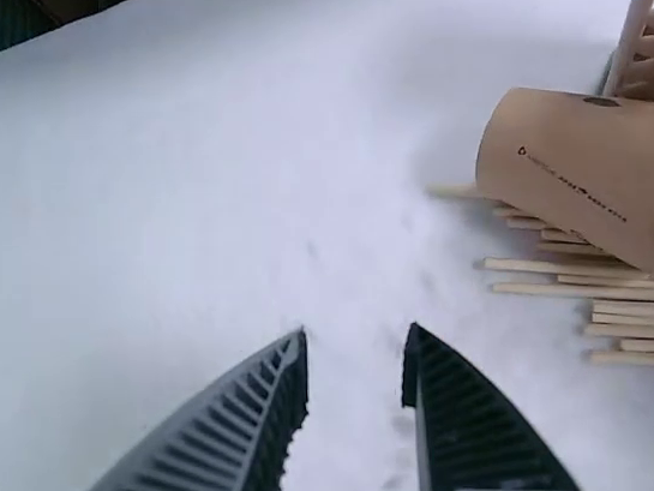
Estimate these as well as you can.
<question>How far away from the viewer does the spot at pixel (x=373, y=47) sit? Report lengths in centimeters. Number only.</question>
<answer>30.1</answer>
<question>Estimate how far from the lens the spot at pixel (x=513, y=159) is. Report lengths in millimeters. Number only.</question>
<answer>216</answer>
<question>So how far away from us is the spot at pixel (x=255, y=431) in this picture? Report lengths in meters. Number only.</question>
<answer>0.099</answer>
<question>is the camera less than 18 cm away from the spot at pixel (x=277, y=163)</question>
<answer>nope</answer>
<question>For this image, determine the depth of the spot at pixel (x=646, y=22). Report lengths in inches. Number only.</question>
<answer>7.7</answer>
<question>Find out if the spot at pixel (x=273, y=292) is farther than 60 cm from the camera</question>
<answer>nope</answer>
